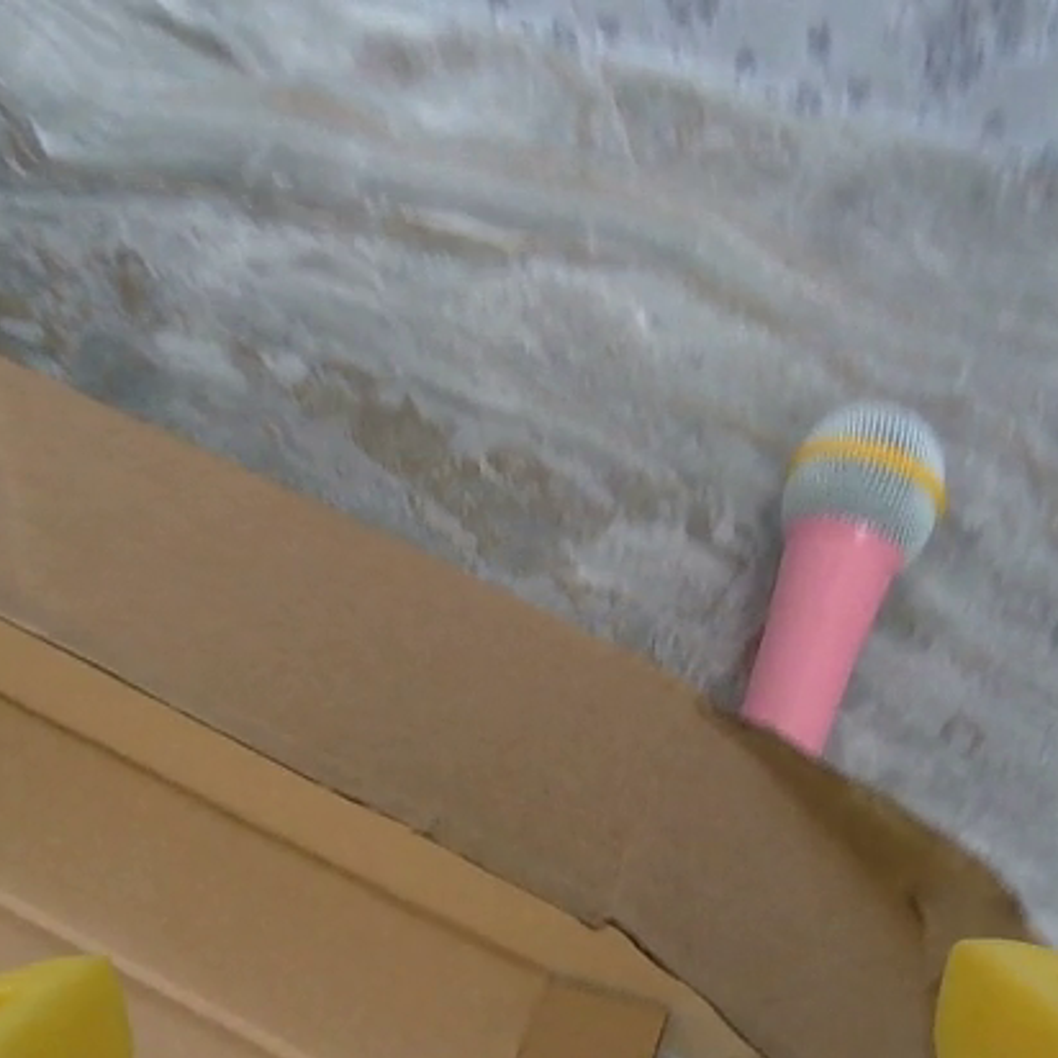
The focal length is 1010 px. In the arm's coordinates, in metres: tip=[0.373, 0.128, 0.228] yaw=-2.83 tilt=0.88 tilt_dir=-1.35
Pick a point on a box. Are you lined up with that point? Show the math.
Box: pixel (494, 943)
Spot straight below the gripper: (461, 1055)
Error right in the picture: about 0.010 m
Error up in the picture: about 0.030 m
Picture right, in the arm's axes = (cos(yaw), sin(yaw)) = (cos(-2.83), sin(-2.83)) = (-0.952, -0.307)
Picture up, in the arm's axes = (-sin(yaw), cos(yaw)) = (0.307, -0.952)
Move = error right * picture right + error up * picture up = 0.010 * (-0.952, -0.307) + 0.030 * (0.307, -0.952) = (0.000, -0.032) m
Target = tip + move = (0.373, 0.128) + (0.000, -0.032) = (0.373, 0.096) m
Distance to move = sqrt(0.000^2 + (-0.032)^2) = 0.032 m
Lined up (within 0.02 m)? 0.032 >= 0.02, so no
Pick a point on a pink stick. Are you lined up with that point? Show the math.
Pink stick: pixel (841, 566)
Spot straight below the gripper: (461, 1055)
Error right in the picture: about 0.117 m
Error up in the picture: about 0.137 m
Picture right, in the arm's axes = (cos(yaw), sin(yaw)) = (cos(-2.83), sin(-2.83)) = (-0.952, -0.307)
Picture up, in the arm's axes = (-sin(yaw), cos(yaw)) = (0.307, -0.952)
Move = error right * picture right + error up * picture up = 0.117 * (-0.952, -0.307) + 0.137 * (0.307, -0.952) = (-0.069, -0.166) m
Target = tip + move = (0.373, 0.128) + (-0.069, -0.166) = (0.304, -0.038) m
Distance to move = sqrt((-0.069)^2 + (-0.166)^2) = 0.180 m
Lined up (within 0.02 m)? 0.180 >= 0.02, so no
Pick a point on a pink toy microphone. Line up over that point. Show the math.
Pink toy microphone: pixel (864, 499)
Spot straight below the gripper: (461, 1055)
Error right in the picture: about 0.123 m
Error up in the picture: about 0.156 m
Picture right, in the arm's axes = (cos(yaw), sin(yaw)) = (cos(-2.83), sin(-2.83)) = (-0.952, -0.307)
Picture up, in the arm's axes = (-sin(yaw), cos(yaw)) = (0.307, -0.952)
Move = error right * picture right + error up * picture up = 0.123 * (-0.952, -0.307) + 0.156 * (0.307, -0.952) = (-0.069, -0.186) m
Target = tip + move = (0.373, 0.128) + (-0.069, -0.186) = (0.304, -0.058) m
Distance to move = sqrt((-0.069)^2 + (-0.186)^2) = 0.198 m
Lined up before the move (within 0.02 m)? 0.198 >= 0.02, so no
